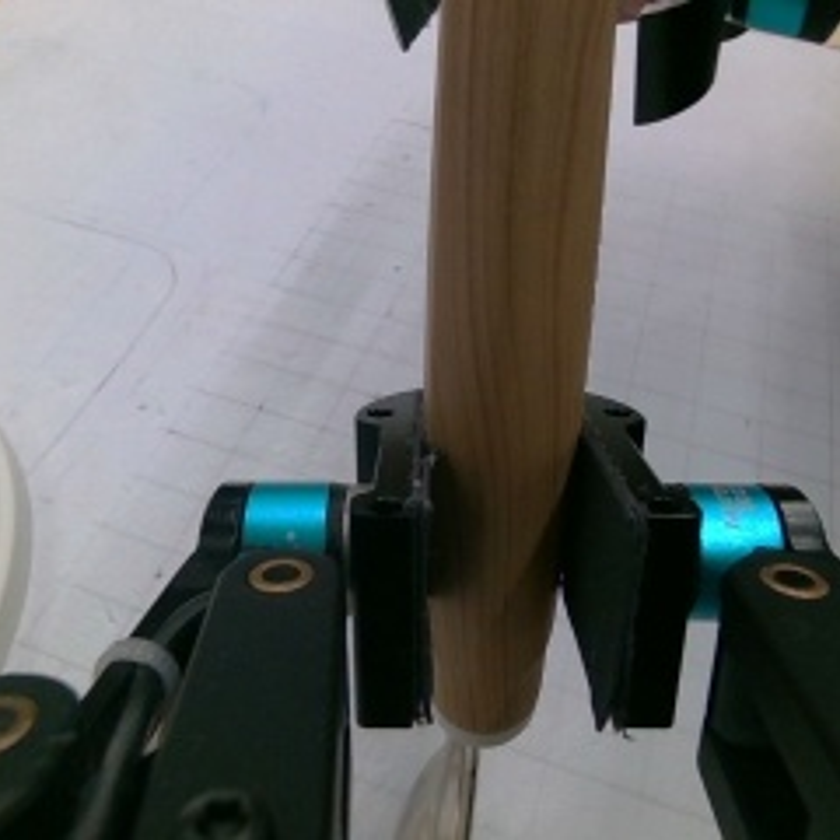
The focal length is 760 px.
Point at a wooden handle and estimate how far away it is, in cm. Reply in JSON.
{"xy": [526, 47], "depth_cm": 7.3}
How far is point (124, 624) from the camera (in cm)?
20.9
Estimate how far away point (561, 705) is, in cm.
20.2
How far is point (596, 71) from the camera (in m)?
0.076
